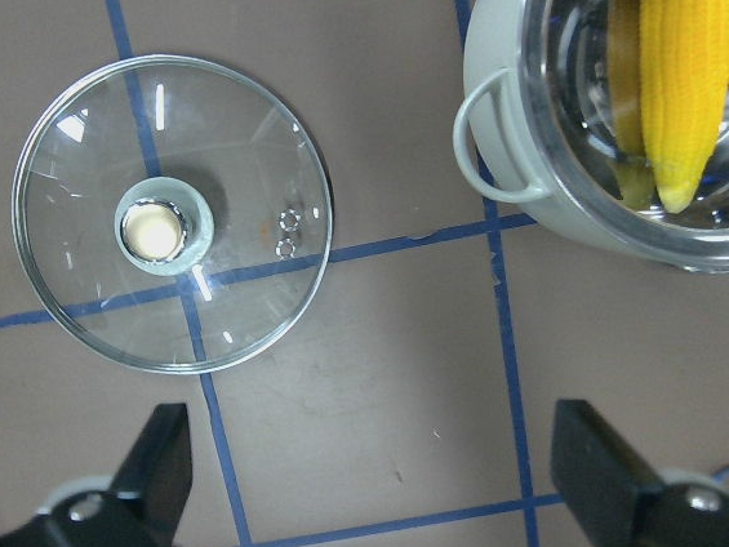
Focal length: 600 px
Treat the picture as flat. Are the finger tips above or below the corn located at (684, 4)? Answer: Below.
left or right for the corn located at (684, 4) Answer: Right.
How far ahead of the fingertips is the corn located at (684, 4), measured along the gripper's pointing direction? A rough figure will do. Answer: 22 cm.
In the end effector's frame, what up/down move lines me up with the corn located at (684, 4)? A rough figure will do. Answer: Up: 15 cm.
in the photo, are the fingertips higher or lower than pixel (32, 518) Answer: Higher.
